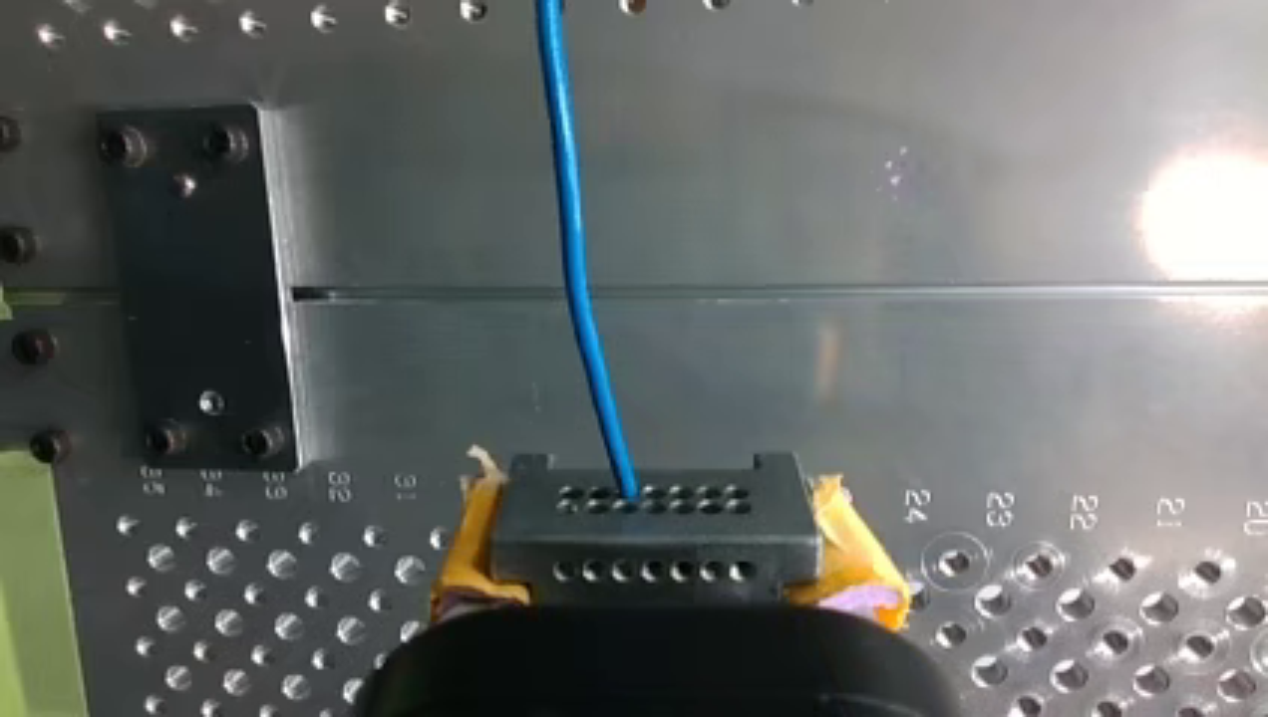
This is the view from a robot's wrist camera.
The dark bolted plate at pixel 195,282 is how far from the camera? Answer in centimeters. Depth: 24.8 cm.
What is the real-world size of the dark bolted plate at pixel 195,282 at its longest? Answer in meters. Estimated 0.099 m.
